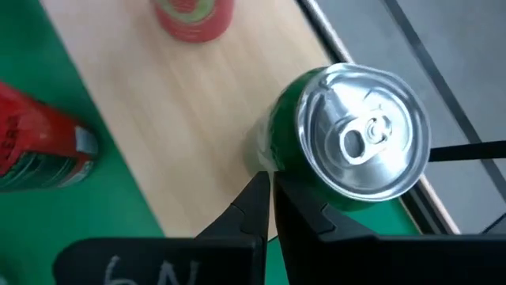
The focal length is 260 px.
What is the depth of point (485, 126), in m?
1.32
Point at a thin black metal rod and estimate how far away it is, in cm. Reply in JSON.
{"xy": [484, 150], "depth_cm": 15.2}
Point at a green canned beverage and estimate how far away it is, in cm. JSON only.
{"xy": [345, 134], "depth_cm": 10.3}
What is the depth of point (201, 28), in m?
0.19
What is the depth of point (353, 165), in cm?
10.4
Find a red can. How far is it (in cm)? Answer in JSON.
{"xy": [195, 20], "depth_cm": 17.6}
